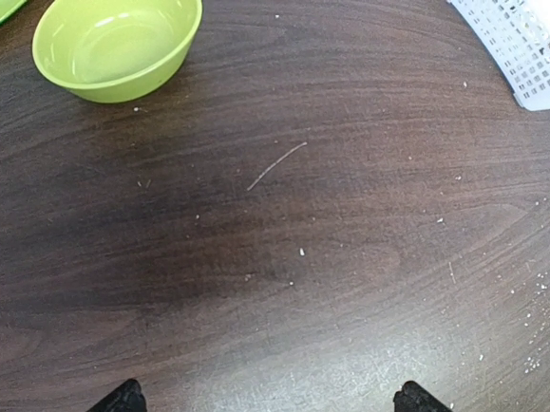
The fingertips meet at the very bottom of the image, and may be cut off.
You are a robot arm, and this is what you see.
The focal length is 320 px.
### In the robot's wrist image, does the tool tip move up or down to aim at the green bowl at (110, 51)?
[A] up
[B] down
A

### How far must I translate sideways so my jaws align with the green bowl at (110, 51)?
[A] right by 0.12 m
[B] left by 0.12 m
B

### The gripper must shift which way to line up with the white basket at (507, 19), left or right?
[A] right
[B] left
A

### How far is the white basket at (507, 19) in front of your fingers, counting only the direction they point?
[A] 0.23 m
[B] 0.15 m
A

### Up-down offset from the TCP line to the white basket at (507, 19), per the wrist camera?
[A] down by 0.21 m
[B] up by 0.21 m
B

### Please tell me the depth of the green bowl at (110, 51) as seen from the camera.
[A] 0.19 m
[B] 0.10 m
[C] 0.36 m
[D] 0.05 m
A

